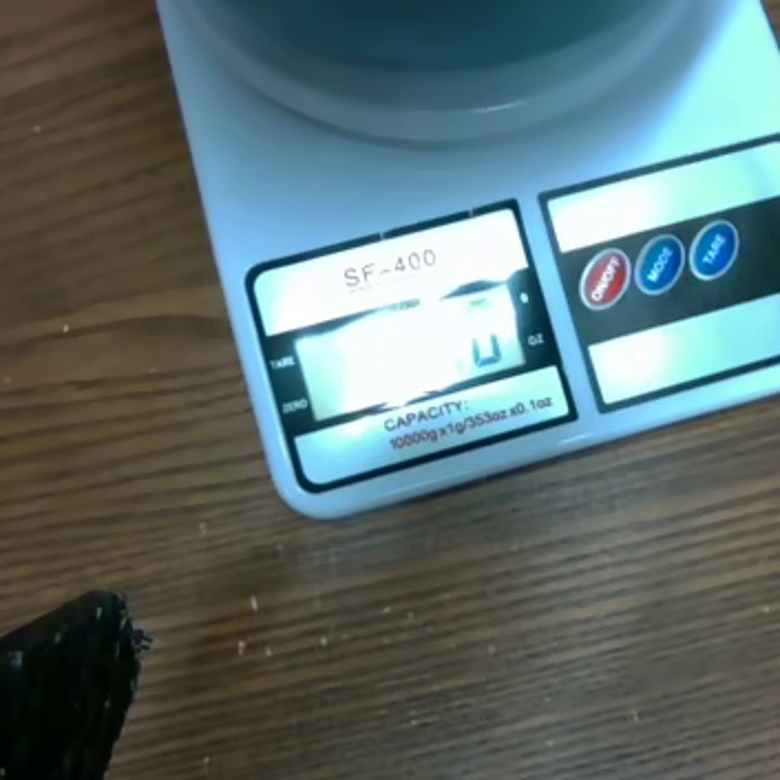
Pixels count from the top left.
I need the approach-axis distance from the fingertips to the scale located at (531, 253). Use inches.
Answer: 4.0in
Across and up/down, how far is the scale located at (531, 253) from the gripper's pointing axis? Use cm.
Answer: 1.1cm to the right / 2.4cm up
